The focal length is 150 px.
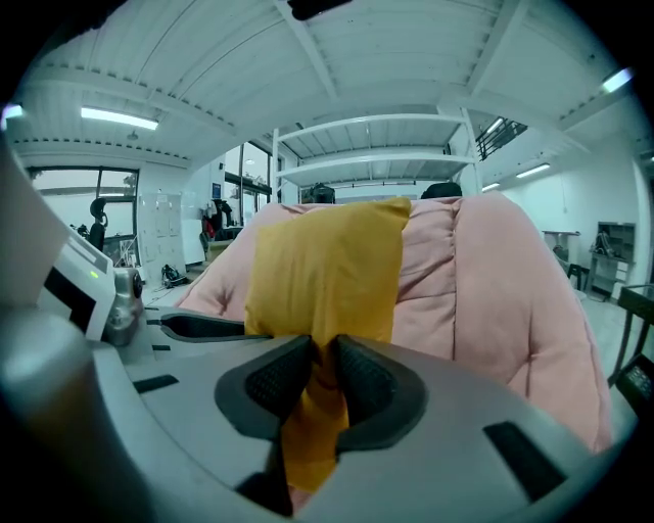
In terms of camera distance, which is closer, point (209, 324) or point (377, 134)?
point (209, 324)

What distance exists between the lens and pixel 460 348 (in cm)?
17.6

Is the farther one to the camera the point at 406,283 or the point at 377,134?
the point at 377,134

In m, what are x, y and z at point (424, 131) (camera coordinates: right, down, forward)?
(1.014, -1.331, 1.169)

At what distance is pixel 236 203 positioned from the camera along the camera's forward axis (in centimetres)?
474.2

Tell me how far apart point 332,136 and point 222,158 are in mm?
4441

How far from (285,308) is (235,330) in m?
0.08

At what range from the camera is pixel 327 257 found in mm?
108

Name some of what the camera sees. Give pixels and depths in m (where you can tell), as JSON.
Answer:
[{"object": "cushion", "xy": [321, 276], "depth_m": 0.107}, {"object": "pink padding", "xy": [480, 287]}]

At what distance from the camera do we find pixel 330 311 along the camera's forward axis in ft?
0.34

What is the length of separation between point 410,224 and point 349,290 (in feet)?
0.81

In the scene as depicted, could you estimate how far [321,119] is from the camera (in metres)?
2.55

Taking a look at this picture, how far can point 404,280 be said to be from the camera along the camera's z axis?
0.27 m

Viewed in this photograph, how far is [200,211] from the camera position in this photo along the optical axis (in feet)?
11.00

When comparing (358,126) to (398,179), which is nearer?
(358,126)

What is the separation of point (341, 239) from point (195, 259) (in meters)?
4.35

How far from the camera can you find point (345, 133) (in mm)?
1378

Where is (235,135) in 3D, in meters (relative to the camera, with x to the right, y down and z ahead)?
(-1.757, -2.402, 2.255)
